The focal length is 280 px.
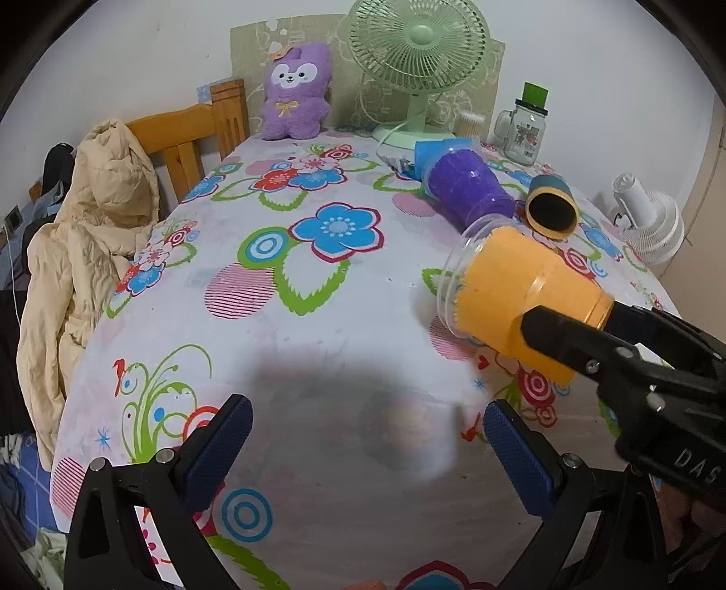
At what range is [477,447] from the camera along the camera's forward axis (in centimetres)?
12.9

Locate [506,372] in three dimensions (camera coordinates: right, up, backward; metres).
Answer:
(0.089, -0.035, -0.158)

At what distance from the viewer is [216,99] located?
38.9 centimetres

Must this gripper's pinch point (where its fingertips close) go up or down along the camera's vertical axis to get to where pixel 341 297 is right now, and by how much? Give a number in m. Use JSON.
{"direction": "up", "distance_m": 0.049}

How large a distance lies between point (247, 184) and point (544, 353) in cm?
36.6

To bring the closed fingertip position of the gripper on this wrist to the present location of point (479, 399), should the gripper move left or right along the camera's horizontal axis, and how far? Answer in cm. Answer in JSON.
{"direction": "right", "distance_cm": 6.6}

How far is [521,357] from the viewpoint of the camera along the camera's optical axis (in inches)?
4.76

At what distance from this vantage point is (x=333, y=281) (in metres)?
0.202

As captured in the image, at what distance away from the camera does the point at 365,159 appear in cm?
37.3

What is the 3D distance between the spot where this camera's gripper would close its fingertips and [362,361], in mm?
32

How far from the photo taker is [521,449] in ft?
0.244

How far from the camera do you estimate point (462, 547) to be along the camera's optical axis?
9.5cm

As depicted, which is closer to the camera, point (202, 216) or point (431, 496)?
point (431, 496)

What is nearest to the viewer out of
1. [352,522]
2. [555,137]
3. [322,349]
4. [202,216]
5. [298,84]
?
[352,522]

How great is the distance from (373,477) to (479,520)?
6.0 cm

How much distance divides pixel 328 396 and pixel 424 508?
0.078 metres

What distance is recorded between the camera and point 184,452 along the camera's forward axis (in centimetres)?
6.5

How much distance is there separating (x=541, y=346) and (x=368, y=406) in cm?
9.1

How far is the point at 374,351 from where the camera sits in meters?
0.166

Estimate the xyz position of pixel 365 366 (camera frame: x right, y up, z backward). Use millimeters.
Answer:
(-1, -29, -159)

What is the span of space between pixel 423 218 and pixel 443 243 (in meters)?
0.042

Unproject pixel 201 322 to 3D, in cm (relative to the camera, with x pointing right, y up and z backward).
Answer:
(-11.6, -0.4, -17.2)

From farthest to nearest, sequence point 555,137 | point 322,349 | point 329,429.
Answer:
1. point 555,137
2. point 322,349
3. point 329,429

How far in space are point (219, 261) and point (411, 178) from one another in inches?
10.06

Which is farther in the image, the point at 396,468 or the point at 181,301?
the point at 181,301

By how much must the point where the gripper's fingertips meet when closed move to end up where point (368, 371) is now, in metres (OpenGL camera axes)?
(0.002, 0.004, -0.027)

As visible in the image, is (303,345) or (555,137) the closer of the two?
(303,345)
